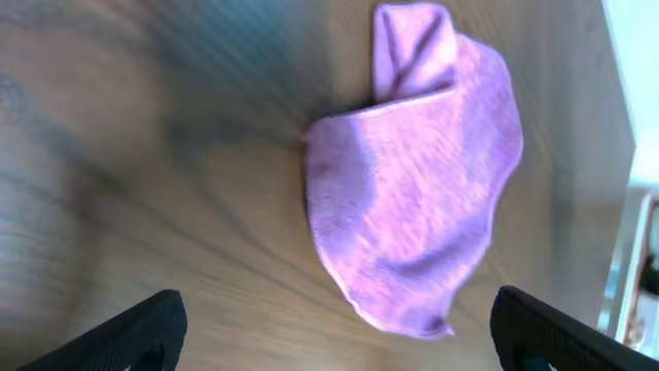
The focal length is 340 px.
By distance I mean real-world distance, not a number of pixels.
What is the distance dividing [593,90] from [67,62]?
74.1cm

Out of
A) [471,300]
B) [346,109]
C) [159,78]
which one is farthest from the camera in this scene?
[471,300]

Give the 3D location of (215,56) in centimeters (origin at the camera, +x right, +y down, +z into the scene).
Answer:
(-6.1, -6.8, 17.4)

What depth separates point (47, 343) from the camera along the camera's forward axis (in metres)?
0.14

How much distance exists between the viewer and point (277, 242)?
0.21m

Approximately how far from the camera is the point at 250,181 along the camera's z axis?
194 millimetres

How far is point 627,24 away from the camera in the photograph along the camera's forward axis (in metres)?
0.63

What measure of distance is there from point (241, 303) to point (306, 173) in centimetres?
8.8

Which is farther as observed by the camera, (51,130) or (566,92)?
(566,92)

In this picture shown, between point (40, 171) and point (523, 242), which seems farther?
point (523, 242)

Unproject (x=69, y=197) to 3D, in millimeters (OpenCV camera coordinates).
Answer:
(-113, 5, 142)

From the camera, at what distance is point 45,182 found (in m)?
0.14

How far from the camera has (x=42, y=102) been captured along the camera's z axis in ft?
0.44

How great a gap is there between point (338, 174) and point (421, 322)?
17.9 centimetres

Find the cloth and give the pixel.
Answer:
[412, 196]

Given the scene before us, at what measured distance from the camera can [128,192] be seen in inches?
6.13

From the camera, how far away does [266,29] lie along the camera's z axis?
0.19 m

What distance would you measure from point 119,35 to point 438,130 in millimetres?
233
